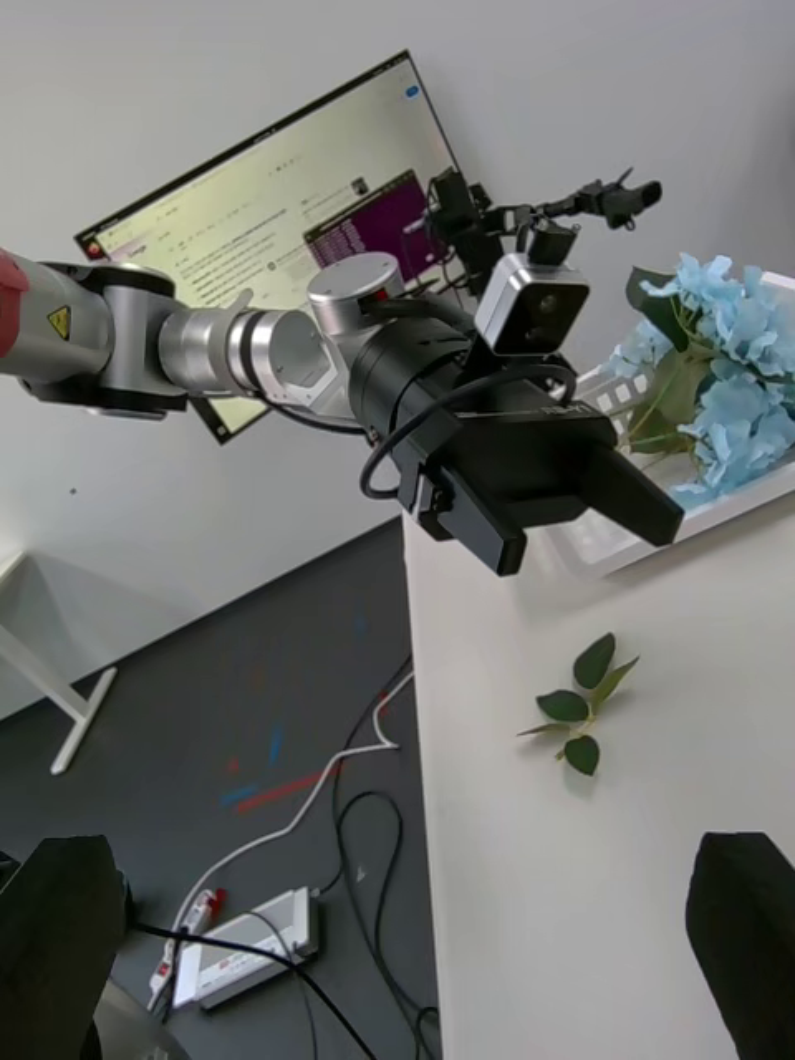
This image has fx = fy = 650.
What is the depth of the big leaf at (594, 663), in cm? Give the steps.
True size ≈ 5.2 cm
Opposite edges: (577, 681), (615, 643)
Size in the image = √((615 - 577)² + (681 - 643)²) = 54 px
Depth = focal length × true size / size in the image = 650 × 5.2 / 54 = 62.6 cm
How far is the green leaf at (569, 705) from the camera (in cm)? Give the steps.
True size ≈ 4.4 cm
Opposite edges: (539, 705), (587, 705)
Size in the image = 587 - 539 = 48 px
Depth = focal length × true size / size in the image = 650 × 4.4 / 48 = 59.6 cm
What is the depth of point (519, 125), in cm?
213.4
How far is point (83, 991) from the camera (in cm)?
8.6
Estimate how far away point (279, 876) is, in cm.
162.4
